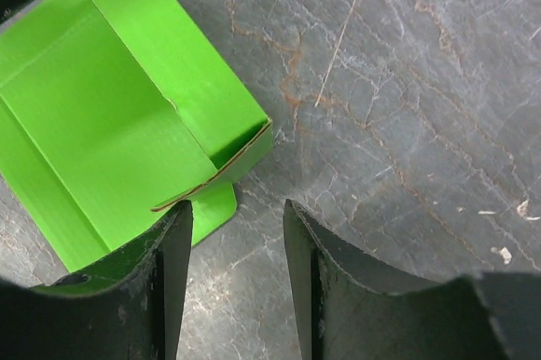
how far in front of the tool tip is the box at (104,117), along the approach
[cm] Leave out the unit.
7
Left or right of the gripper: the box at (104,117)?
left
